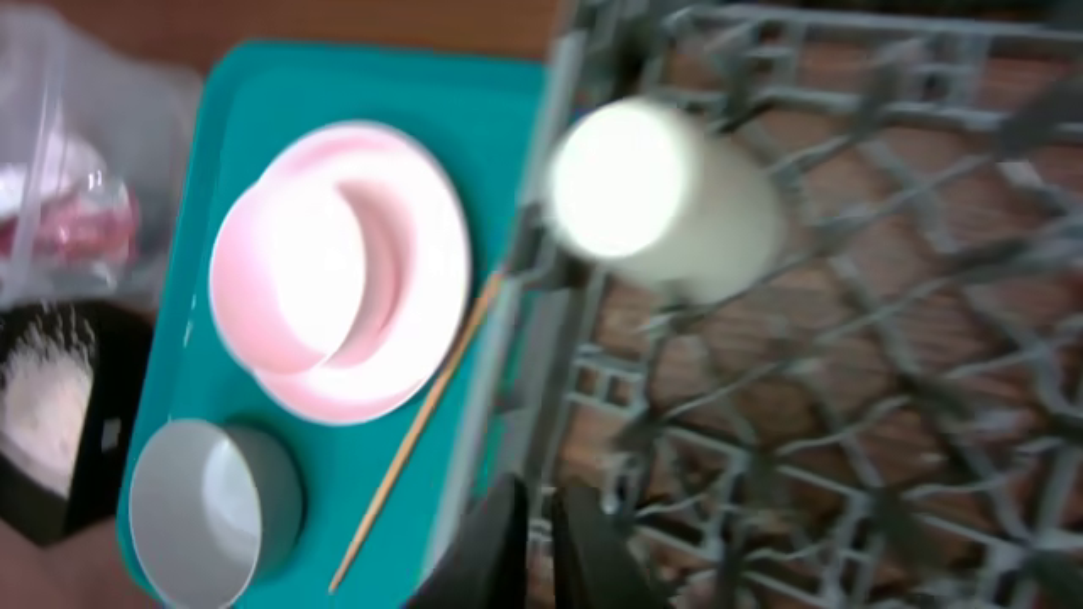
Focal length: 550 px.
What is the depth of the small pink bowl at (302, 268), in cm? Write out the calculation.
Actual size ≈ 13.0 cm
Opposite edges: (257, 183), (333, 353)
Apparent size = √((333 − 257)² + (353 − 183)²) = 186 px
Distance = focal length × actual size ÷ apparent size = 550 × 13.0 ÷ 186 = 38.4 cm
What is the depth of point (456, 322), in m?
0.32
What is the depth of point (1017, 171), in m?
0.23
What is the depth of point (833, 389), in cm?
25.0
